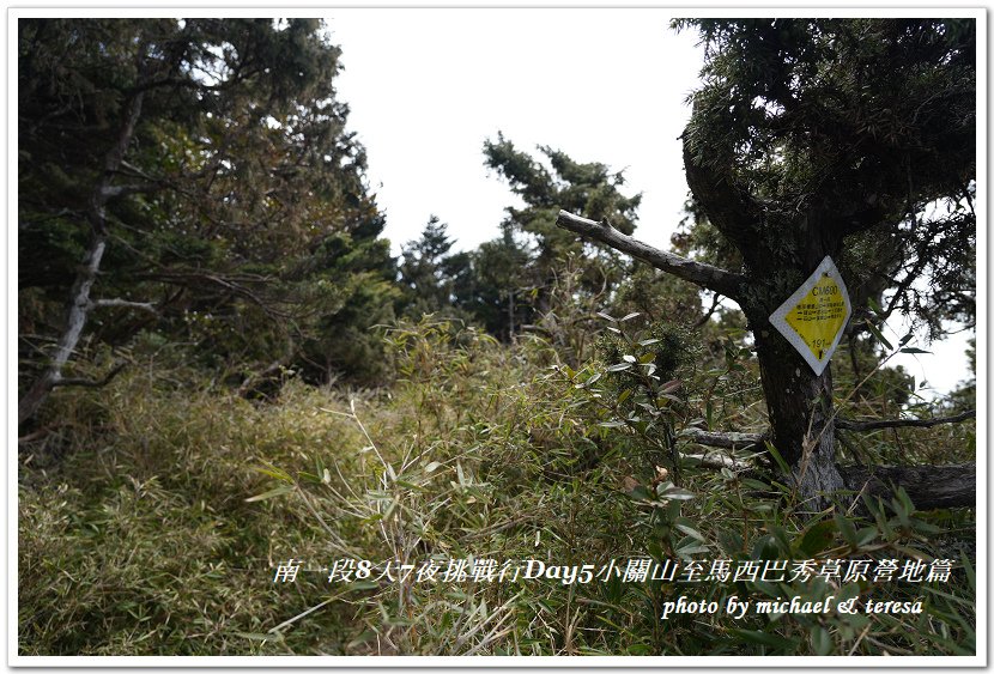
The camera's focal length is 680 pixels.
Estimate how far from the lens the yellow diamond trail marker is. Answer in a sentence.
The depth is 115 centimeters.

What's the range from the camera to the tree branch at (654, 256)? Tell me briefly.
Somewhere near 121 centimeters.

